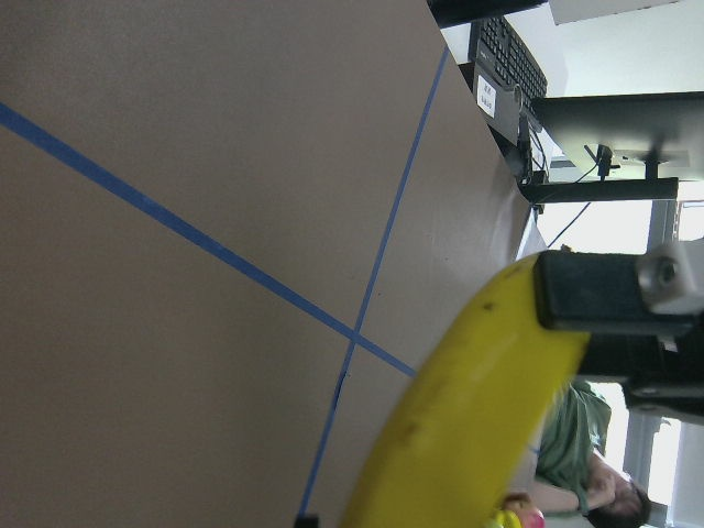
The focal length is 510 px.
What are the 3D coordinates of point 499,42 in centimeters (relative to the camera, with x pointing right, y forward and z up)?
(30.0, 103.4, 45.4)

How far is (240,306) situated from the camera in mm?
398

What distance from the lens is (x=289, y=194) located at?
0.435m

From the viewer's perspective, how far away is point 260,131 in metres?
0.403

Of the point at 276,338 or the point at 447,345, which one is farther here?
the point at 276,338

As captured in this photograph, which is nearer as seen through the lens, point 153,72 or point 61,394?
point 61,394

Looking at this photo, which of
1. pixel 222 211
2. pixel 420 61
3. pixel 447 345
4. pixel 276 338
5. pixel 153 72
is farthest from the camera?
pixel 420 61

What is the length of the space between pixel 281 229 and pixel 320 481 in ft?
0.823

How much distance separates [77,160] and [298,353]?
242 millimetres

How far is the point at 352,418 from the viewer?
53.3 centimetres

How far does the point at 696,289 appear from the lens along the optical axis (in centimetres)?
12.1

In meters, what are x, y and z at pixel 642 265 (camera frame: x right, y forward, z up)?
(0.077, 0.136, 0.000)

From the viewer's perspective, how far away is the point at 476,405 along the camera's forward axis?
0.452ft

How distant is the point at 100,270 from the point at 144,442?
0.120m

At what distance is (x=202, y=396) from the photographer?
374 millimetres

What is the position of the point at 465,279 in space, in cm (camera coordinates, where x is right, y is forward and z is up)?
(16.6, 74.4, -2.0)

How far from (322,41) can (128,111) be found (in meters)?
0.209

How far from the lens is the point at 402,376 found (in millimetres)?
611

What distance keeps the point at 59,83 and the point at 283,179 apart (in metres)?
0.182

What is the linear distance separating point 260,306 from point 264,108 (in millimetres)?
158

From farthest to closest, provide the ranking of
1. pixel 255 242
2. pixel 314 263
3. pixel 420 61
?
pixel 420 61
pixel 314 263
pixel 255 242

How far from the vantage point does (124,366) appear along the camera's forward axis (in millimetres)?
323

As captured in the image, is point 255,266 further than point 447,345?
Yes
